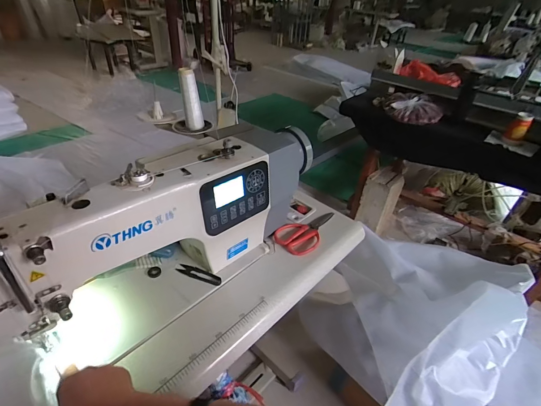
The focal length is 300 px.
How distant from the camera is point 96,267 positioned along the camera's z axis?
41.4 centimetres

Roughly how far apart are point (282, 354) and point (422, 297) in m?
0.649

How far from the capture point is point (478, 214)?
1700 millimetres

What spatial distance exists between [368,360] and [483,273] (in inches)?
16.26

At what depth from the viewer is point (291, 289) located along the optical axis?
59.6 centimetres

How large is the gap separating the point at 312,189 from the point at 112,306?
185.5 cm

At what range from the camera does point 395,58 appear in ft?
4.872

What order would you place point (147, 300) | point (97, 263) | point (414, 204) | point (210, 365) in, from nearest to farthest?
point (97, 263)
point (210, 365)
point (147, 300)
point (414, 204)

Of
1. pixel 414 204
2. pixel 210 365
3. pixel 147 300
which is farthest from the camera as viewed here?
pixel 414 204

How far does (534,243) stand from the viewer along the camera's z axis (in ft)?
4.837

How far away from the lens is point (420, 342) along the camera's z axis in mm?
725

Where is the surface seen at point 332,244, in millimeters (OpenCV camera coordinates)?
(145, 95, 705)

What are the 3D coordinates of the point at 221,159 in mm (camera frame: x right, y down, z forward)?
(-85, -75, 525)

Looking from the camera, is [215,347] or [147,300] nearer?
[215,347]

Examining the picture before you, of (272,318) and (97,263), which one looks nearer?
(97,263)

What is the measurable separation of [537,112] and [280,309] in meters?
1.145

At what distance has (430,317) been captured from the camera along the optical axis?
28.91 inches

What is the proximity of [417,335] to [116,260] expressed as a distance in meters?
0.689

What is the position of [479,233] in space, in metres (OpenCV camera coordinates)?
(1.106, 0.160, 1.609)

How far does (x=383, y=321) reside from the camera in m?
0.743

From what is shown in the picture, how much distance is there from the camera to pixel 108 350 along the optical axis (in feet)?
1.593

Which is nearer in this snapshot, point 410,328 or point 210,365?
point 210,365

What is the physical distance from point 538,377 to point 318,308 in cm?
53.8
